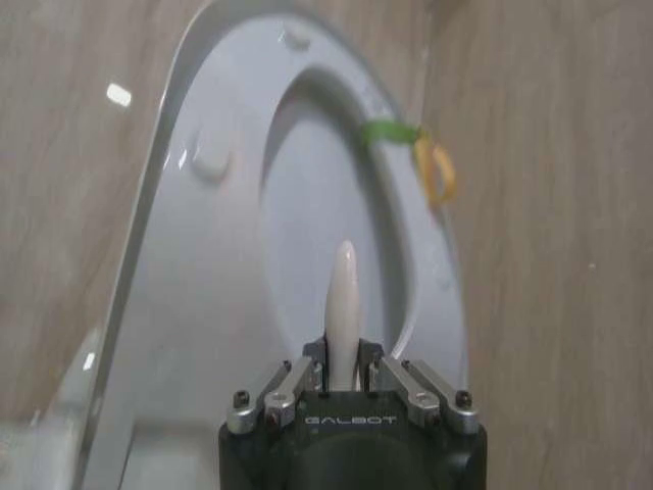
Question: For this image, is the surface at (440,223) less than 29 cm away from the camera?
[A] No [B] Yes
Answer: [A]

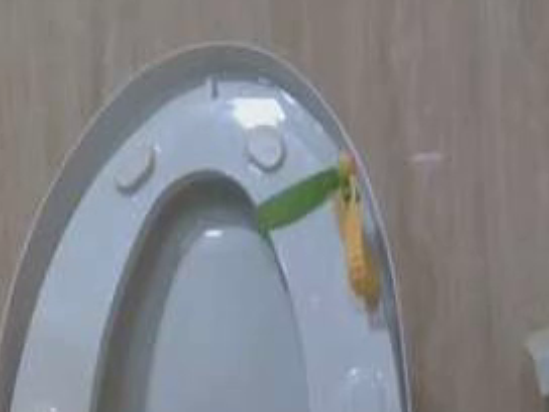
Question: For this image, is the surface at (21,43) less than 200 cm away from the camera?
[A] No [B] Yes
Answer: [B]

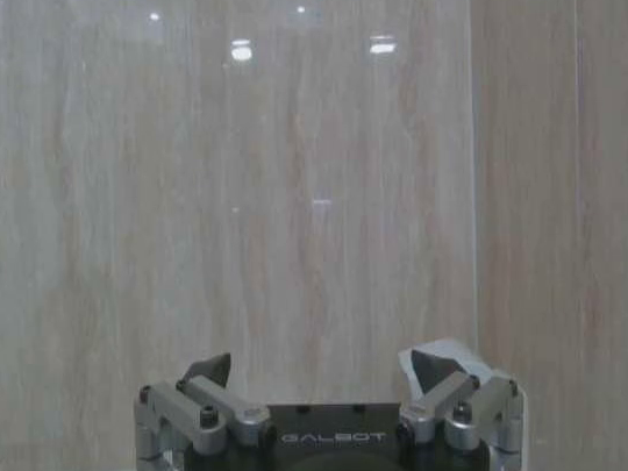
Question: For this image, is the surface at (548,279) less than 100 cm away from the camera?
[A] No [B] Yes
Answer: [B]

